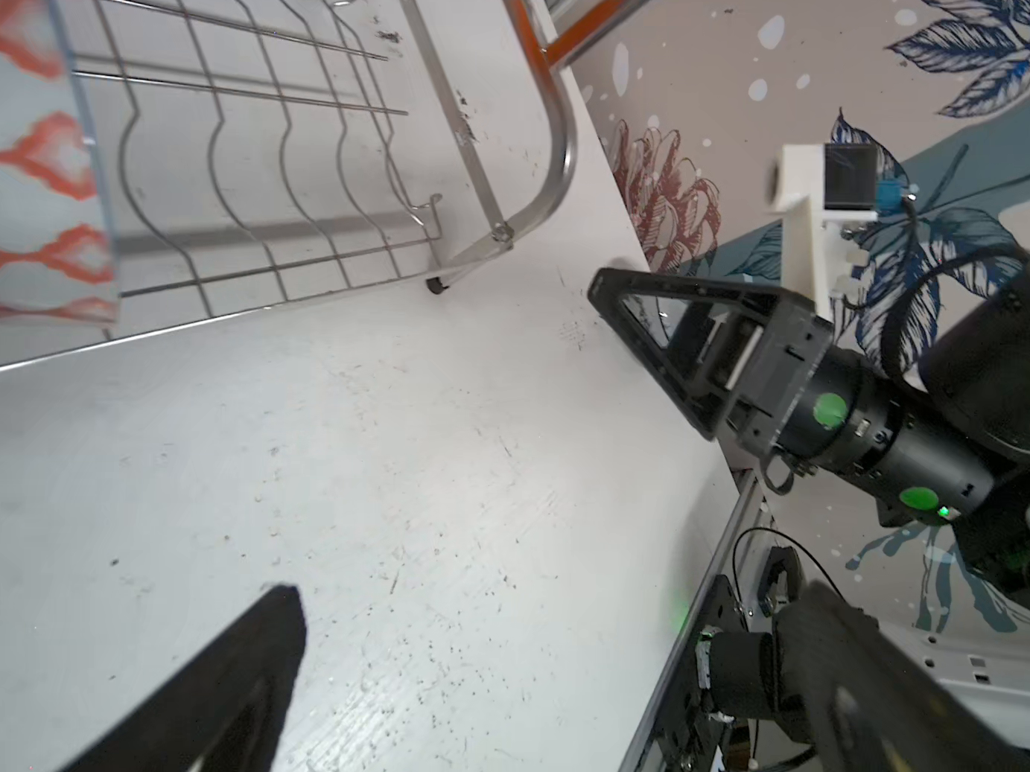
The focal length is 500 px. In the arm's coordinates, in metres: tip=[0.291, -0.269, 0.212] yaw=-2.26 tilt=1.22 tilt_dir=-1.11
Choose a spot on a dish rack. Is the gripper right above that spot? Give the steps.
Dish rack: at (267, 207)
Spot straight below the gripper: (180, 643)
Error right in the picture ≈ -0.025 m (measured in the arm's xy plane; from this camera angle, the point appears right of the landing spot)
Error up in the picture ≈ 0.202 m
Picture right, in the arm's axes = (cos(yaw), sin(yaw)) = (cos(-2.26), sin(-2.26)) = (-0.636, -0.772)
Picture up, in the arm's axes = (-sin(yaw), cos(yaw)) = (0.772, -0.636)
Move = error right × picture right + error up × picture up = -0.025 × (-0.636, -0.772) + 0.202 × (0.772, -0.636) = (0.172, -0.109) m
New position = tip + move = (0.291, -0.269) + (0.172, -0.109) = (0.463, -0.378) m
Distance to move = √(0.172² + (-0.109)²) = 0.204 m
Lined up (within 0.02 m)? 0.204 ≥ 0.02, so no
